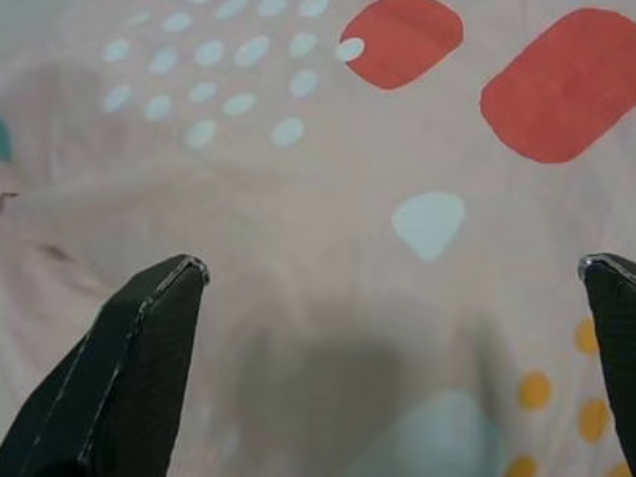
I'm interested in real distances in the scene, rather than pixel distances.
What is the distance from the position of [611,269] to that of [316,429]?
15.0 centimetres

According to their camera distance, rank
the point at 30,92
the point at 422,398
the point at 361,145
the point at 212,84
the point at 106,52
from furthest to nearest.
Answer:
the point at 30,92, the point at 106,52, the point at 212,84, the point at 361,145, the point at 422,398

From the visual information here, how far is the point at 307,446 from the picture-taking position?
231mm

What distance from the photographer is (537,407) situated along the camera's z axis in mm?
215

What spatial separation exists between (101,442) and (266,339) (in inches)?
6.56

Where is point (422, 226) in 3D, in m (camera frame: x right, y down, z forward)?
(0.037, -0.004, 0.225)

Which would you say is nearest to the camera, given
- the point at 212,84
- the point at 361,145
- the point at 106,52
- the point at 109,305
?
the point at 109,305

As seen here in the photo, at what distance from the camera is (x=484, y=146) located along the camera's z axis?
0.760 feet

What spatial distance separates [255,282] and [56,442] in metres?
0.170

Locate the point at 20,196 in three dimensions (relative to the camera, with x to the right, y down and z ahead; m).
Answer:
(-0.163, -0.023, 0.357)

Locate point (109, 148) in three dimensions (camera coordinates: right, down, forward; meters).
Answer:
(-0.093, -0.040, 0.288)

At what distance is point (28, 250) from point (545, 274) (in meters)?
0.298

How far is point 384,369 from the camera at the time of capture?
22.0 centimetres

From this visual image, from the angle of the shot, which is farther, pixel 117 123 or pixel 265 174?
pixel 117 123

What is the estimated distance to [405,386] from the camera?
0.218 m

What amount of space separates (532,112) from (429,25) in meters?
0.057

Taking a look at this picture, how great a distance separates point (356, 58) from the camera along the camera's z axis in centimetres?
25.4

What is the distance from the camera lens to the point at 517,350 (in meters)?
0.216

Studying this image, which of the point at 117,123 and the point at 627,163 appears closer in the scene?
the point at 627,163

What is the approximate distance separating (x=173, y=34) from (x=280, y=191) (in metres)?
0.104

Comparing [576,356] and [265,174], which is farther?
[265,174]

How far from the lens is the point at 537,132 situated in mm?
232

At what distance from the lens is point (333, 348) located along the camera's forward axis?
0.226 meters
